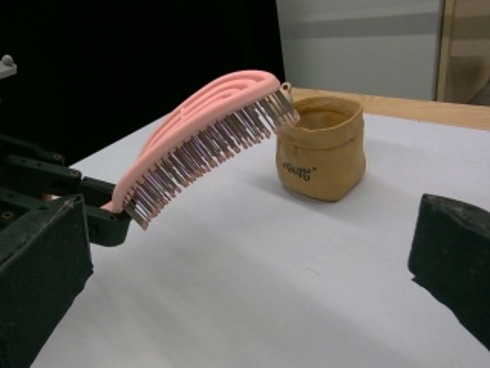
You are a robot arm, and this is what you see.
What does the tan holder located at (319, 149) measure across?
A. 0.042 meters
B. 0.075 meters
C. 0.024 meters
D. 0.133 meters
B

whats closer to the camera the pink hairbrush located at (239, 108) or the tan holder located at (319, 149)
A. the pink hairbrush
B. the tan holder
A

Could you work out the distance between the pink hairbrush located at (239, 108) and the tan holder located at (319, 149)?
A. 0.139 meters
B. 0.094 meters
A

